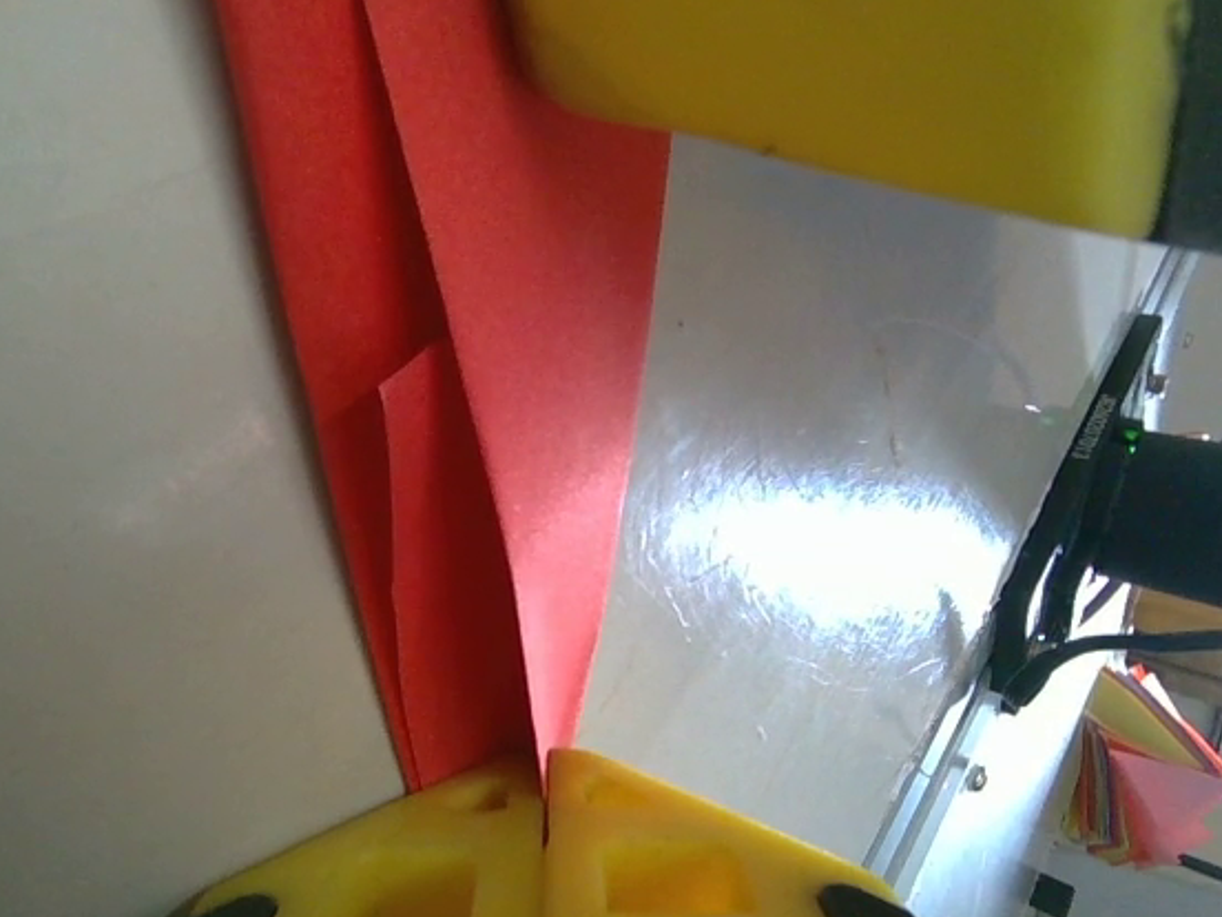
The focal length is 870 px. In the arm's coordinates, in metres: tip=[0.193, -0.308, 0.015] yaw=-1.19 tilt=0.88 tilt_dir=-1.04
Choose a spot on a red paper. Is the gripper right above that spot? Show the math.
Red paper: at (415, 145)
Spot straight below the gripper: (524, 786)
Offset right in the image ≈ -0.015 m
Offset up in the image ≈ 0.066 m
Image right, in the arm's axes = (cos(yaw), sin(yaw)) = (cos(-1.19), sin(-1.19)) = (0.372, -0.928)
Image up, in the arm's axes = (-sin(yaw), cos(yaw)) = (0.928, 0.372)
Move = offset right × image right + offset up × image up = -0.015 × (0.372, -0.928) + 0.066 × (0.928, 0.372) = (0.056, 0.038) m
New position = tip + move = (0.193, -0.308) + (0.056, 0.038) = (0.249, -0.270) m
Distance to move = √(0.056² + 0.038²) = 0.068 m
Lined up (within 0.02 m)? 0.068 ≥ 0.02, so no
